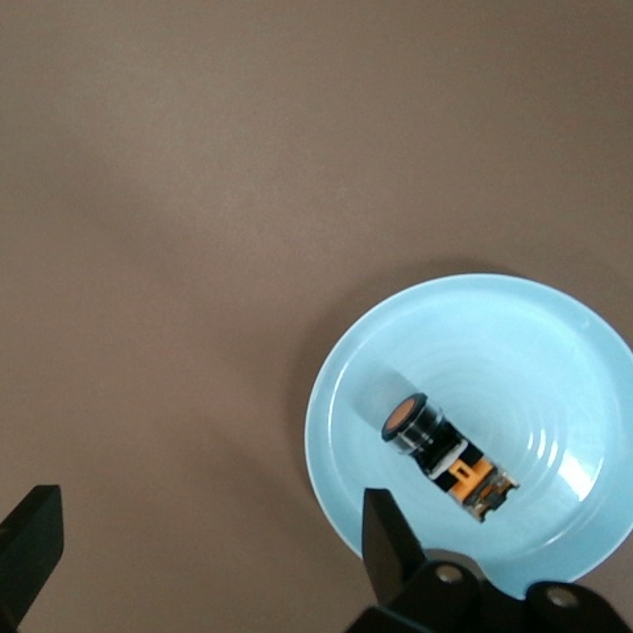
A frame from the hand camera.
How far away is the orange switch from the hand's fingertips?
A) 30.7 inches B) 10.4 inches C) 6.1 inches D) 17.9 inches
C)
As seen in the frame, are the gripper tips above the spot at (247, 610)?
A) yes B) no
A)
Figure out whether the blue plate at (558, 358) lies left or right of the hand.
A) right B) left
A)
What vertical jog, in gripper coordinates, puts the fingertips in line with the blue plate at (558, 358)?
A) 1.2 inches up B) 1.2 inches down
A)
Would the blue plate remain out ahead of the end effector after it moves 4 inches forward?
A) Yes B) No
A)
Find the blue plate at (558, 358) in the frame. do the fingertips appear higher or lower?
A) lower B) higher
A)
